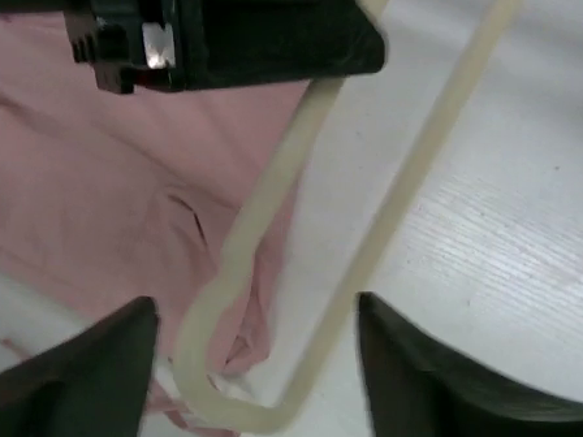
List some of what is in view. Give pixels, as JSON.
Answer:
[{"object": "hanger", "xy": [401, 208]}]

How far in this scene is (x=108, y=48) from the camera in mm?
124

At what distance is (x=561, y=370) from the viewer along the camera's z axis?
13.89 inches

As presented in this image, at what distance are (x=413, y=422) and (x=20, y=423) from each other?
6.3 cm

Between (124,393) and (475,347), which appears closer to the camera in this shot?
(124,393)

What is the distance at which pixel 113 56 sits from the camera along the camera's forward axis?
12.4 centimetres

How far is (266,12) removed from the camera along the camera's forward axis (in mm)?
150

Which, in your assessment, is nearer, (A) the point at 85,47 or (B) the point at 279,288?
(A) the point at 85,47

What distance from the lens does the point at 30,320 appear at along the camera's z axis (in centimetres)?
40.6

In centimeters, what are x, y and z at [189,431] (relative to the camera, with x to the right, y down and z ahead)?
(-7.5, 15.7, 36.9)

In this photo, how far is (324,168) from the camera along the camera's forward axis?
410mm

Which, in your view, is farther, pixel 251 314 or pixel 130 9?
pixel 251 314

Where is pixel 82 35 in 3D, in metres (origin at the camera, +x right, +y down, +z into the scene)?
(-0.055, -0.048, 0.135)

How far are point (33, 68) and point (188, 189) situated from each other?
16.5cm

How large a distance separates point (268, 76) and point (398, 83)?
293mm

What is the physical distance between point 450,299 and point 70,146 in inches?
12.10

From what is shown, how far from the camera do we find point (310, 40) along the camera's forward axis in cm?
16.1

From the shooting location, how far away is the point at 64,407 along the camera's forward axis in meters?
0.083
